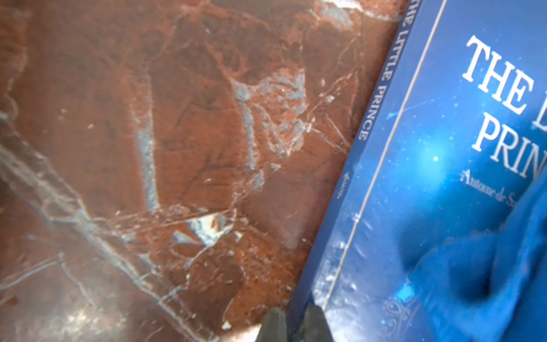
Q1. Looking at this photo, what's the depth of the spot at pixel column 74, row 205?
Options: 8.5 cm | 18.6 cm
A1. 8.5 cm

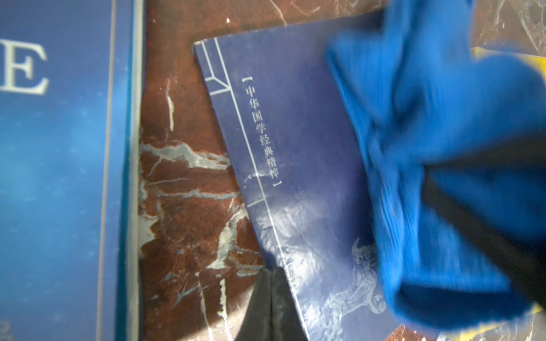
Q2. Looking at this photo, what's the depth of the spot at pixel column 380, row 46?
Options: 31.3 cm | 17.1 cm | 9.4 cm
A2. 9.4 cm

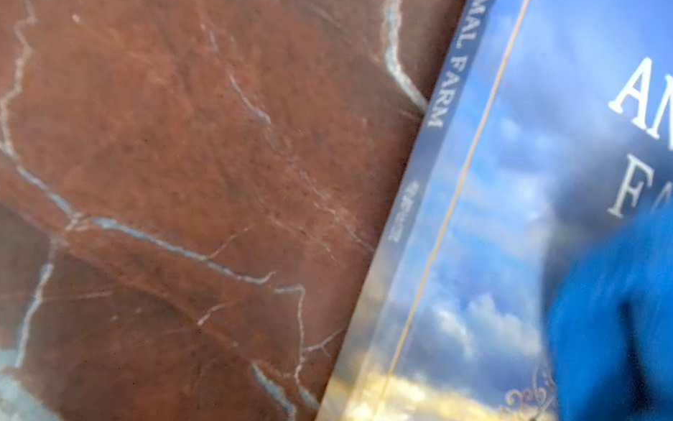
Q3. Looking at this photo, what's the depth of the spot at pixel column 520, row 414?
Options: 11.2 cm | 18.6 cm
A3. 11.2 cm

